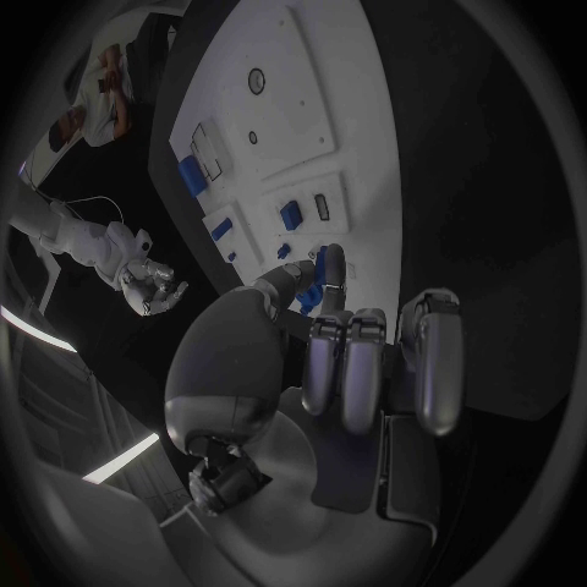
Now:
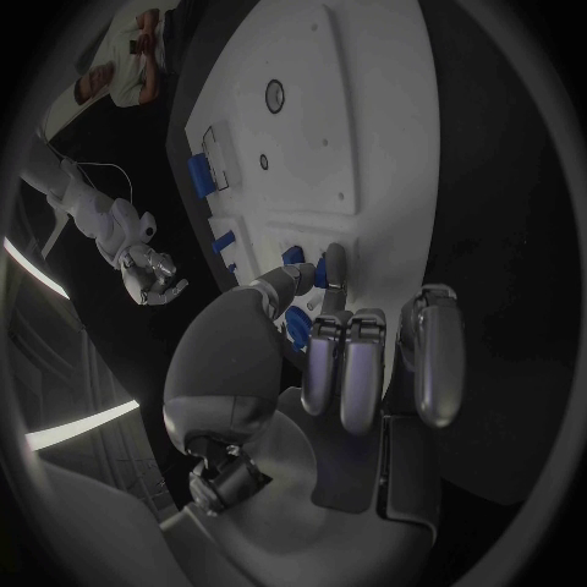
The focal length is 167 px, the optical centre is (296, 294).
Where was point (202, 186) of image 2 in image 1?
[193, 185]
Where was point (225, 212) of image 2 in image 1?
[219, 204]
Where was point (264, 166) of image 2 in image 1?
[253, 141]
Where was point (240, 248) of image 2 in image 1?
[237, 231]
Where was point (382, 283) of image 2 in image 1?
[369, 204]
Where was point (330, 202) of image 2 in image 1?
[314, 148]
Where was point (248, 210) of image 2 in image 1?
[242, 191]
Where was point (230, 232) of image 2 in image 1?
[226, 220]
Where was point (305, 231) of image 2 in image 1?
[296, 184]
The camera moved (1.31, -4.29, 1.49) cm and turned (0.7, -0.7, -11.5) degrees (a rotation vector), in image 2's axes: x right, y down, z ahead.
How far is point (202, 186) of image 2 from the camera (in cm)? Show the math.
Same point in image 1: (193, 185)
Lens distortion: too large to triangulate
Estimated depth ≈ 23.2 cm
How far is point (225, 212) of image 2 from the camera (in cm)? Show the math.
Same point in image 1: (219, 204)
Lens distortion: too large to triangulate
Estimated depth ≈ 27.3 cm
